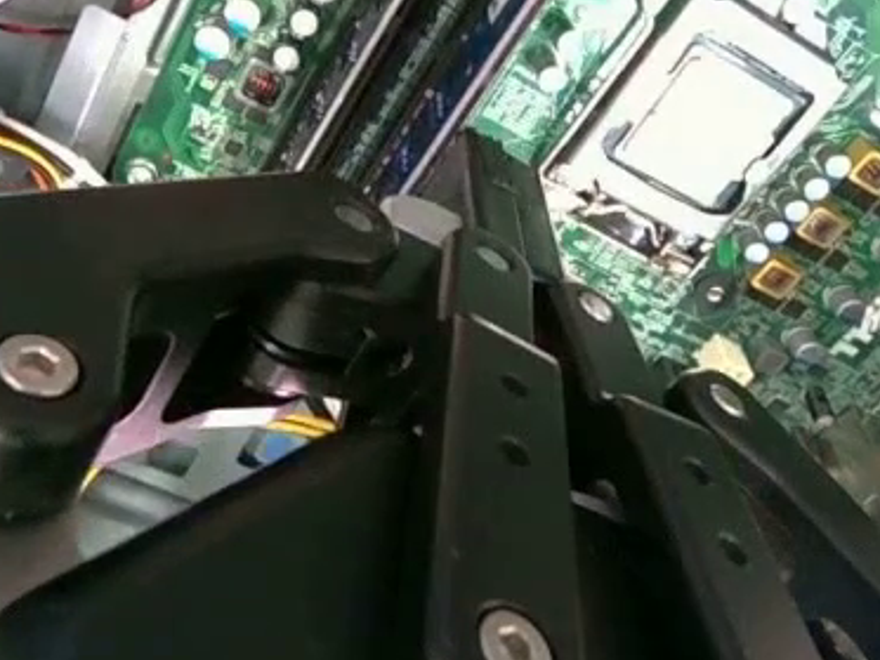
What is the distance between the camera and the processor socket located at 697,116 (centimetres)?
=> Approx. 22.2 centimetres.
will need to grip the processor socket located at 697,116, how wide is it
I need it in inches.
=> Approx. 2.3 inches.
